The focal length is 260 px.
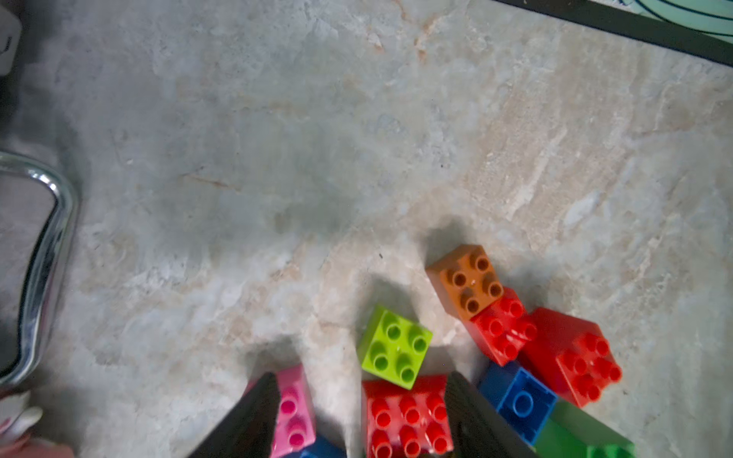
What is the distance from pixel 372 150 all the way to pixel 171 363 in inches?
6.43

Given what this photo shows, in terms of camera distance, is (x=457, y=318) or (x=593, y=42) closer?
(x=457, y=318)

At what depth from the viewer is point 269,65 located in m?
0.154

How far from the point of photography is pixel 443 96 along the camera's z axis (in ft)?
0.563

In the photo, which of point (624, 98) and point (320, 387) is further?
point (624, 98)

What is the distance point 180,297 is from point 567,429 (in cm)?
23.5

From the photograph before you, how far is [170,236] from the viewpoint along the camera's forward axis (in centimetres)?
14.4

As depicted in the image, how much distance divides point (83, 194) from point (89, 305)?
0.183 ft

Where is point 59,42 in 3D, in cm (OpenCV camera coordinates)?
(-16.2, -9.6, 13.7)

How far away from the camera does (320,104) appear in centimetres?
15.9

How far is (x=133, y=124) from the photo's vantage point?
0.142m

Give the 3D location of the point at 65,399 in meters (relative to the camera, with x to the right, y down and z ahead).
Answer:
(-0.155, 0.081, 0.133)

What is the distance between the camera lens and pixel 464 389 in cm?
8.2

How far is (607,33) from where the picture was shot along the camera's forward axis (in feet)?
0.639

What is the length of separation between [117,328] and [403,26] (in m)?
0.239

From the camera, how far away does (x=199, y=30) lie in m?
0.148

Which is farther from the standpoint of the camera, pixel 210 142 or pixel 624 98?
pixel 624 98
